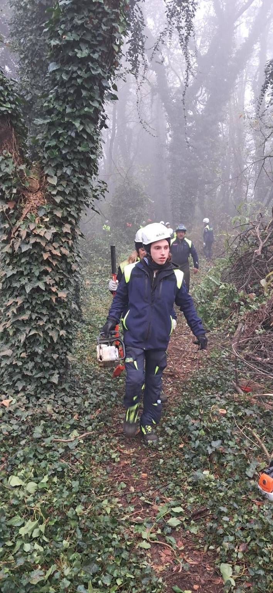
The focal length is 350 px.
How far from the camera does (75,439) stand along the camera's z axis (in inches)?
138

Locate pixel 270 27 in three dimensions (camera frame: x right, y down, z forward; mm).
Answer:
(13475, -26969, 34750)

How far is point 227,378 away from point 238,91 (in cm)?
3518

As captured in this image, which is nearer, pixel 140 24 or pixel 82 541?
pixel 82 541

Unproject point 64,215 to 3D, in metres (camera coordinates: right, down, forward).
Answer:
(-0.83, -0.94, 3.99)

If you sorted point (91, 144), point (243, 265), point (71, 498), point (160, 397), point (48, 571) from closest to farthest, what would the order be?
point (48, 571) → point (71, 498) → point (91, 144) → point (160, 397) → point (243, 265)

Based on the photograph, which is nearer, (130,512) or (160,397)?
(130,512)

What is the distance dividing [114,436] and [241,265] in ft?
16.5

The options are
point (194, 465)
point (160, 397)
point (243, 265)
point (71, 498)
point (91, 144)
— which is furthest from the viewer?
point (243, 265)

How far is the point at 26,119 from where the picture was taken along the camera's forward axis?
588 centimetres

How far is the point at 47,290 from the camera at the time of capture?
13.0 ft

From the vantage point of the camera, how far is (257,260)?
7.16 meters

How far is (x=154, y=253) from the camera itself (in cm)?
366

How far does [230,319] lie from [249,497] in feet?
13.9

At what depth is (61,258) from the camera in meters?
4.04

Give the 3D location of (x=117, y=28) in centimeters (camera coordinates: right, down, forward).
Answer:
(-22, -302, 390)

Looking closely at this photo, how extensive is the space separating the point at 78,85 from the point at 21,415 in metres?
3.60

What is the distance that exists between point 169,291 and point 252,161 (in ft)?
84.1

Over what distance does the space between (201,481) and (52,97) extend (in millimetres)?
4222

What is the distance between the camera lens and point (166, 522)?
2.79 meters

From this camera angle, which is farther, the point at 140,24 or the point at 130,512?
the point at 140,24

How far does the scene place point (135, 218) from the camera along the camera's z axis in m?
21.0

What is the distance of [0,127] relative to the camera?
3777mm
